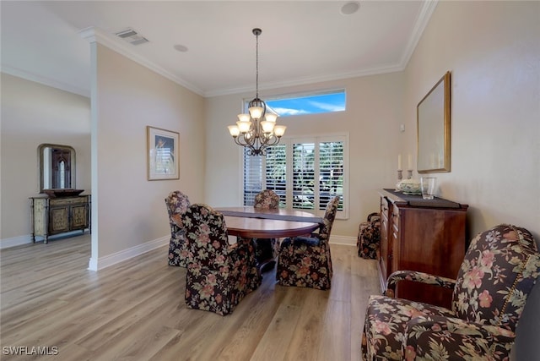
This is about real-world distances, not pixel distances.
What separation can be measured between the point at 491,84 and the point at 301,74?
3314 mm

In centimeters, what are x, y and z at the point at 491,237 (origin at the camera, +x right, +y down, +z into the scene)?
(115, 30, 124)

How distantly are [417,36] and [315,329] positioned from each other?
11.9 ft

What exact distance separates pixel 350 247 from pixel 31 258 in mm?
5134

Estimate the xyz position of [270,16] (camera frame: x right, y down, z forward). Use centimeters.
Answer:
(0, -192, 281)

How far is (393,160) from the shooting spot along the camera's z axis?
4.12m

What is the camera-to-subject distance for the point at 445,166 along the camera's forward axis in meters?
2.15

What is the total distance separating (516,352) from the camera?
50.6 inches

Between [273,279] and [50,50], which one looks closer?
[273,279]

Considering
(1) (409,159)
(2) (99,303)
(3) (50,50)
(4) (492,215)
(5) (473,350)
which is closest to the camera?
(5) (473,350)

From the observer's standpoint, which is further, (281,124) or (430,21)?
(281,124)

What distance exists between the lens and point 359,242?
12.8 ft

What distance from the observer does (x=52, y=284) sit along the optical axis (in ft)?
9.16

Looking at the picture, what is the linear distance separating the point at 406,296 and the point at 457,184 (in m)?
1.00

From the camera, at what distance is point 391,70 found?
13.4ft

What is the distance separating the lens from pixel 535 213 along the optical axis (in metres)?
1.15

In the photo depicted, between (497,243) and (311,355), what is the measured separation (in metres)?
1.37

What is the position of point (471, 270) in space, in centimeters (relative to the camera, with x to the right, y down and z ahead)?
(109, 49, 129)

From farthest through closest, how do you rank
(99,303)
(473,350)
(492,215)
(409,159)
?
(409,159) → (99,303) → (492,215) → (473,350)

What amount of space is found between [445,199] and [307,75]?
325 cm

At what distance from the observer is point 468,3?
5.95ft

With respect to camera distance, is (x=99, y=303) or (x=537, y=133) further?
(x=99, y=303)

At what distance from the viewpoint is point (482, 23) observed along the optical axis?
5.34ft
